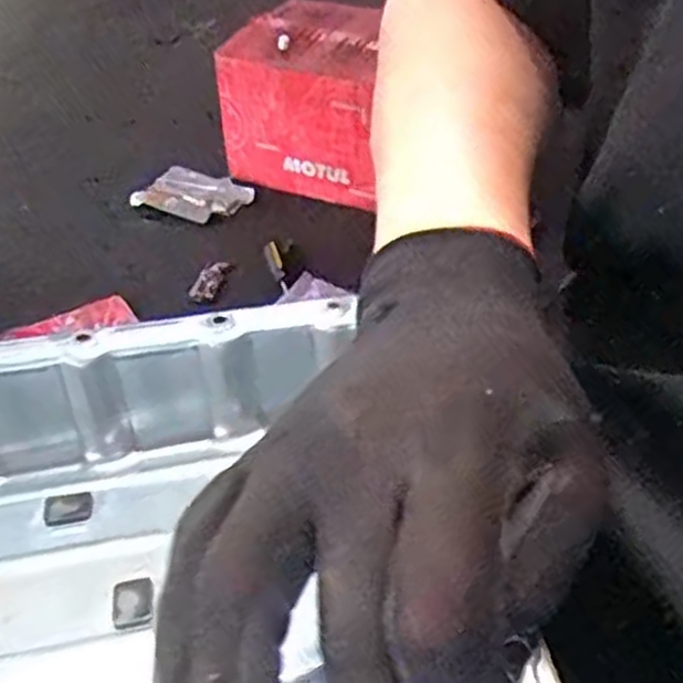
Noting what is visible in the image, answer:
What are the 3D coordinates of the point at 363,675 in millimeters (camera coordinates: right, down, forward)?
(5, 72, 180)

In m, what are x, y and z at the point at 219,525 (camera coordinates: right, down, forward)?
(-0.031, 0.046, 0.209)

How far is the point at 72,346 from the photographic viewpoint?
36.4 cm

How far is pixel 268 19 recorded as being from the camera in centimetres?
140.9

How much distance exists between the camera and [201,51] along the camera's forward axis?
81.53 inches

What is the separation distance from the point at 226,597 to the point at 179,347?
186 millimetres

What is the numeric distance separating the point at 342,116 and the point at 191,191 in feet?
0.97

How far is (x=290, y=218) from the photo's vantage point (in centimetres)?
138.0

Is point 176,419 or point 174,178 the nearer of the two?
point 176,419

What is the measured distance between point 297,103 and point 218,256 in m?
0.27

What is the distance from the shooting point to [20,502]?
0.37 meters

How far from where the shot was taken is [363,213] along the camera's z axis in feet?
4.44

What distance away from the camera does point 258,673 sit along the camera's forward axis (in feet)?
0.61

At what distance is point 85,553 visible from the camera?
34.5cm

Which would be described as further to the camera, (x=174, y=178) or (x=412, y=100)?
(x=174, y=178)

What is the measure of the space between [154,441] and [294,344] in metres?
0.08

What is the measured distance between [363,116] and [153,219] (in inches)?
14.86

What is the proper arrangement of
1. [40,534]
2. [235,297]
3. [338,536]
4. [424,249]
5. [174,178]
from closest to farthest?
[338,536] → [424,249] → [40,534] → [235,297] → [174,178]

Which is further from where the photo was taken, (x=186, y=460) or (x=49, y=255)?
(x=49, y=255)

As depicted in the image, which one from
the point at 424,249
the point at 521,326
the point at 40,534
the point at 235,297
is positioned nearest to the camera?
the point at 521,326

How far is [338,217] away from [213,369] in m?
1.00

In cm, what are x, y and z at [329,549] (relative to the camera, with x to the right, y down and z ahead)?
(-0.3, 4.8, 19.2)

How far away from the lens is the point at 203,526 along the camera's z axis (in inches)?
8.32
